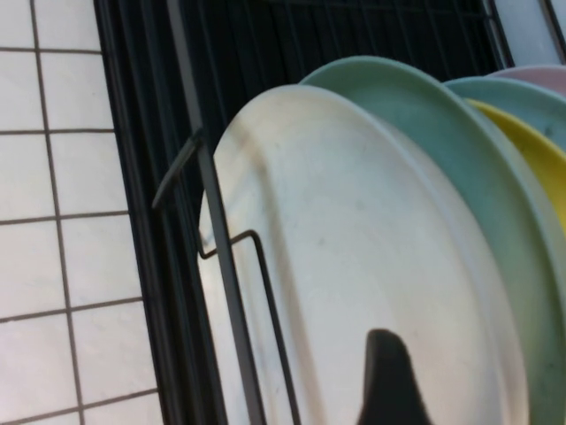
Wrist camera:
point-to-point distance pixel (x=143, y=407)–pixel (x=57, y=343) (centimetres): 6.8
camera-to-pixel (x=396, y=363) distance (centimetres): 9.7
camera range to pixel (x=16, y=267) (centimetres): 33.7
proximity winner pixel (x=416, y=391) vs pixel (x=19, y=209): pixel (x=416, y=391)
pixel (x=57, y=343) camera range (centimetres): 33.9
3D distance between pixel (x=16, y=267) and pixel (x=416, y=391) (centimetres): 31.0
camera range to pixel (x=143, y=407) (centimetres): 34.9
